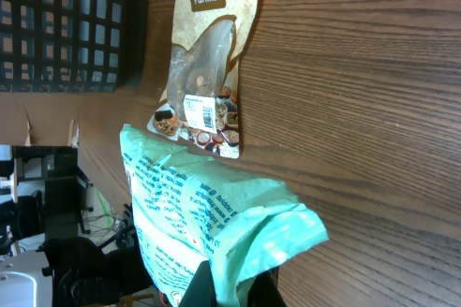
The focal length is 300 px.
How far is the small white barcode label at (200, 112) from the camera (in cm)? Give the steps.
Physical size ≈ 3.8 cm
Endpoints: (200, 96), (200, 129)
Apparent size = 129 − 96 = 33 px
Depth = focal length × physical size ÷ apparent size = 300 × 3.8 ÷ 33 = 34.5 cm
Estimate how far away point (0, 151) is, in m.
1.175
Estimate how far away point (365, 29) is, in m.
0.229
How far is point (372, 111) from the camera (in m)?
0.229
